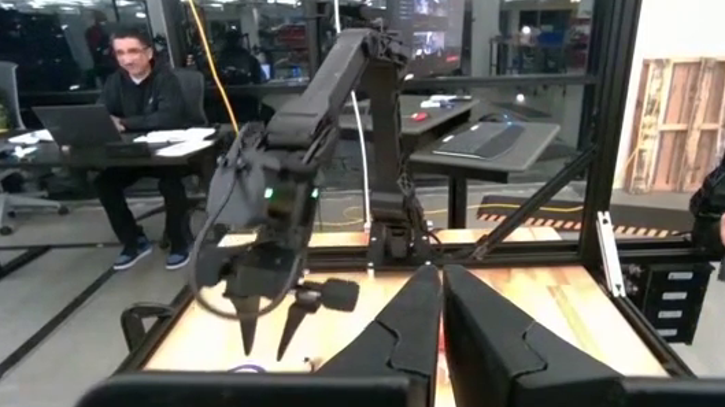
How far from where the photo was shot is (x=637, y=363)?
1.904 feet

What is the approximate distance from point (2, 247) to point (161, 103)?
1.603 meters

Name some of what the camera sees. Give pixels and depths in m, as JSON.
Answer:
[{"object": "table", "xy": [104, 156], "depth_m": 2.054}]

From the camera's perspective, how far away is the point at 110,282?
2537 millimetres

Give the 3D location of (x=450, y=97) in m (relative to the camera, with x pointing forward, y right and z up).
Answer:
(1.816, 0.364, 0.436)

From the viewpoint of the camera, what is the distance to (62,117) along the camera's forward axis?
2097 mm

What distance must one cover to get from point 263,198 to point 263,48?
11.038 feet

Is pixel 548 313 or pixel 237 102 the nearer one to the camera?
pixel 548 313

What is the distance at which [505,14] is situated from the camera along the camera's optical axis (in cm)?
339.1

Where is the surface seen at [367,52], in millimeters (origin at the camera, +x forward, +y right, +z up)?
(611, 8, 207)

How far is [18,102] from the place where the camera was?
325.0 centimetres

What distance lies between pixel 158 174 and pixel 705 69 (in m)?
3.793

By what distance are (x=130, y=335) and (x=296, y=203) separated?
44.0 cm

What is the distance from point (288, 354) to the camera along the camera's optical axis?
25.57 inches

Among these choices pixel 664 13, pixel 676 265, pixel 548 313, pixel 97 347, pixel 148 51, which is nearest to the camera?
pixel 548 313

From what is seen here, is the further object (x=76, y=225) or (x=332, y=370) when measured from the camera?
(x=76, y=225)

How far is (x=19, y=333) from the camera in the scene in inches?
84.09

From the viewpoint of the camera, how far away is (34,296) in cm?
244.1
